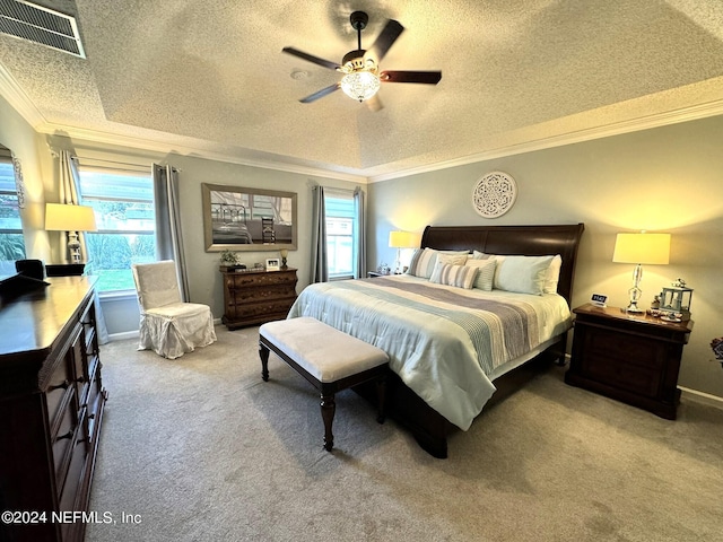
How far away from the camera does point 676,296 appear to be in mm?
2686

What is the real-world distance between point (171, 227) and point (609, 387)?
512 centimetres

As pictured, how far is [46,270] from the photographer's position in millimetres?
2580

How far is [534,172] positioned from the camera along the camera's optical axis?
11.8ft

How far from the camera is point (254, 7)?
206 cm

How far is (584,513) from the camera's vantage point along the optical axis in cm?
153

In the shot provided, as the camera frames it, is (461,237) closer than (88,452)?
No

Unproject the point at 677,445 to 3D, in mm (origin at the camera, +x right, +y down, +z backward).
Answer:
(2161, 1195, -2037)

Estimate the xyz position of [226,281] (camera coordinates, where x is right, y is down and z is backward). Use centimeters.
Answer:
(-190, 15, -418)

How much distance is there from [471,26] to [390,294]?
2.23 meters

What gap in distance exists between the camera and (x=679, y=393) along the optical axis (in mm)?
2473

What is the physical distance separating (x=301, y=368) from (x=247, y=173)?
3.49m

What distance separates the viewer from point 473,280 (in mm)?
3377

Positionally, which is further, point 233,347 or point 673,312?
point 233,347

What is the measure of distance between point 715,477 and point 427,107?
3638 mm

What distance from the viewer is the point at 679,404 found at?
8.34 feet

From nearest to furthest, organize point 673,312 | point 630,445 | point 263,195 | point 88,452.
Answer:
point 88,452 < point 630,445 < point 673,312 < point 263,195

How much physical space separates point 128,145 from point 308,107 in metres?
2.31

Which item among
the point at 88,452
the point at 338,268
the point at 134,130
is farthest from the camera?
the point at 338,268

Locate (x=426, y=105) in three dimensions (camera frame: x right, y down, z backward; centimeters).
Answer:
(71, -180, -323)

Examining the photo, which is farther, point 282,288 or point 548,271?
point 282,288

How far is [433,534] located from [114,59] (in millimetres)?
3737

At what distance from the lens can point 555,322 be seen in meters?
2.89
